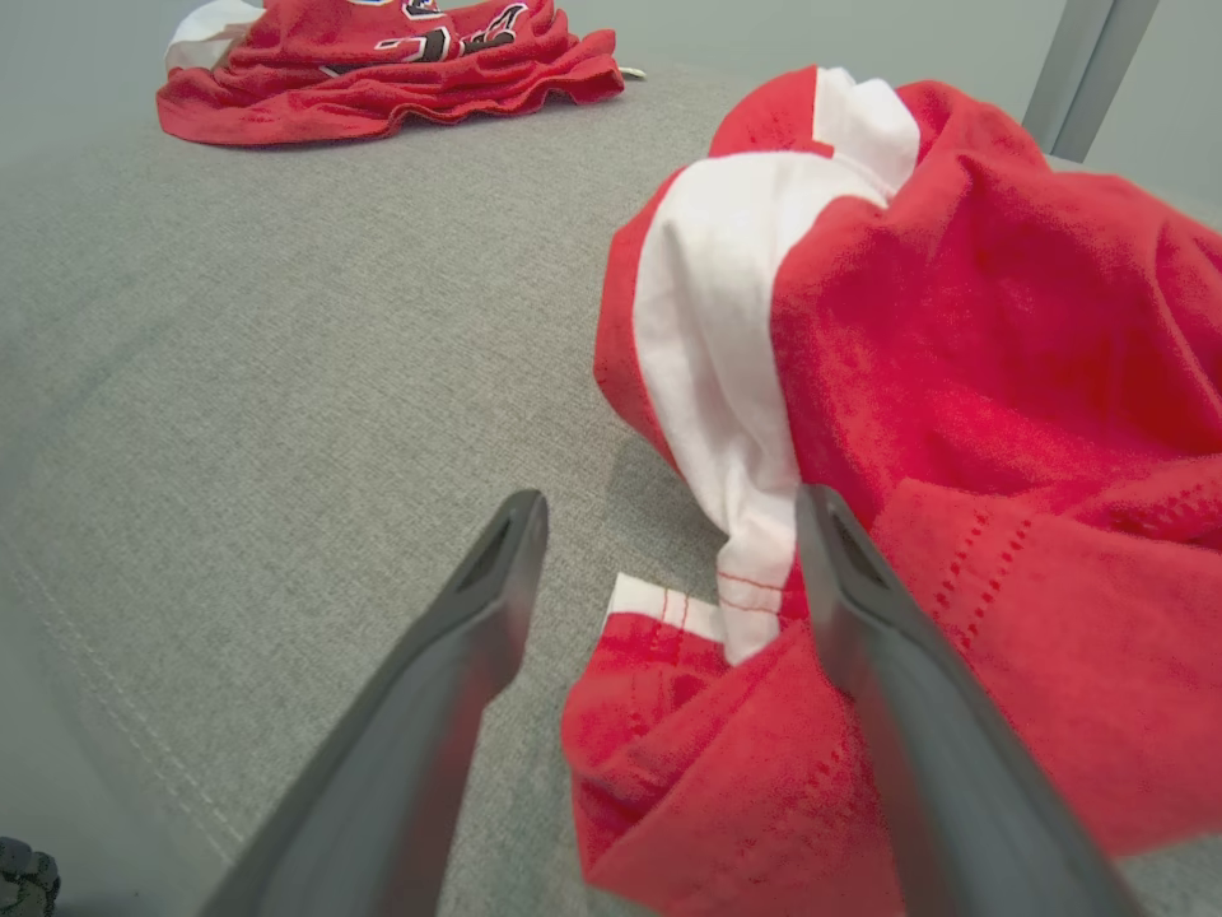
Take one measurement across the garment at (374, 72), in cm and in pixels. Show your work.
True span: about 25.0 cm
Edge pixels: (169, 72), (619, 72)
Apparent span = 619 - 169 = 450 px
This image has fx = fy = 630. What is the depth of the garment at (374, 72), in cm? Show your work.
Distance = focal length * true span / apparent span = 630 * 25.0 / 450 = 35.0 cm
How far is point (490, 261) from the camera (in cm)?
23.8
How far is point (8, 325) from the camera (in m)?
0.242
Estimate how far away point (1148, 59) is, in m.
0.509
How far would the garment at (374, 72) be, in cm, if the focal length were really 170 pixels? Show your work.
Distance = focal length * true span / apparent span = 170 * 25.0 / 450 = 9.4 cm
